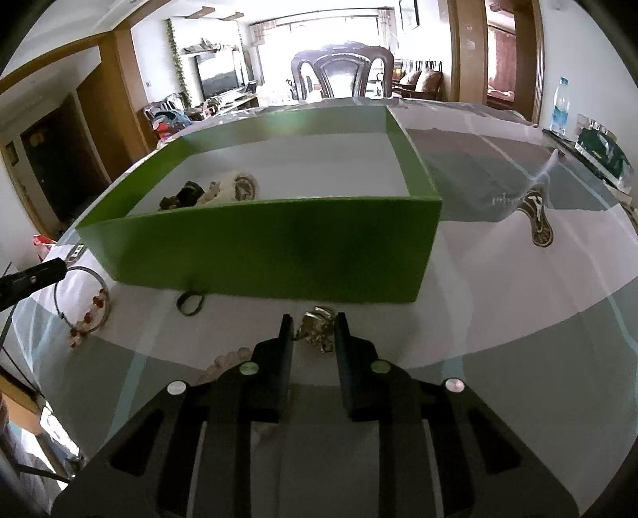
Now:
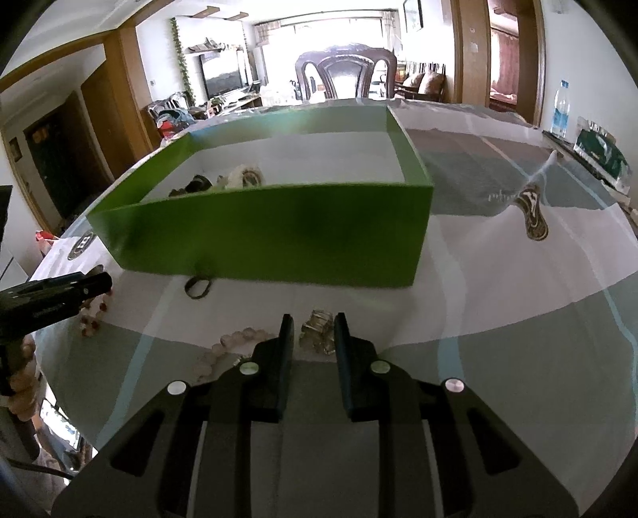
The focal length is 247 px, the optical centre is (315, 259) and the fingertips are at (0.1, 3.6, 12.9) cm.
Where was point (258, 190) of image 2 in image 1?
[251, 204]
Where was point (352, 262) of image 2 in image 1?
[353, 279]
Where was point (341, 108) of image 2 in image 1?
[338, 109]
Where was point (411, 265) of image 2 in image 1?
[415, 282]
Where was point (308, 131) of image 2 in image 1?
[305, 133]
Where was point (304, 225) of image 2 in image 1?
[302, 241]
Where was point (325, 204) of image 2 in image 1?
[322, 221]
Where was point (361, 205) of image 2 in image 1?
[361, 222]
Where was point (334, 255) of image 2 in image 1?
[334, 272]
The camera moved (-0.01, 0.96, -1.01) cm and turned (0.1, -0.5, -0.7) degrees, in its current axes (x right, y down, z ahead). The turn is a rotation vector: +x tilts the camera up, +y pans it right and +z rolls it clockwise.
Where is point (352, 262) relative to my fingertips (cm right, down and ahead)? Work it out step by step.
In image 1: (353, 279)
Lens distortion: small
With the camera's turn undone = (353, 279) rotated by (-0.1, 0.5, 0.7) degrees = (355, 280)
Parallax in y = 280 - 262 = 18 px
Pixels from centre = 280 - 259 = 21 px
Depth = (focal length × move down - pixels from centre × move ahead) / parallax = (247 × 0.96 - 21 × (-1.01)) / 18 = (237.12 - (-21.21)) / 18 = 258.33 / 18 = 14.4 cm
Right of the camera = (x - centre x) × depth / focal length = (352 - 315) × 14.4 / 247 = 2.2 cm
Down from the camera = (y - centre y) × depth / focal length = (262 - 259) × 14.4 / 247 = 0.2 cm
Offset = (right, down, depth) - fingertips = (2.2, 0.2, 14.4) - (0.1, 3.6, 12.9) = (2.1, -3.4, 1.5) cm
Between the fingers? no
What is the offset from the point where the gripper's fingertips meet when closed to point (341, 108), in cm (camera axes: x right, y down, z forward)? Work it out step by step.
In image 1: (338, 109)
Lens distortion: too large to triangulate
Depth ≈ 25.1 cm
Right of the camera ≈ 3.1 cm
Down from the camera ≈ -17.8 cm
Offset = (right, down, depth) - fingertips = (3.1, -17.8, 25.1) - (0.1, 3.6, 12.9) = (3.0, -21.4, 12.2) cm
Between the fingers? no
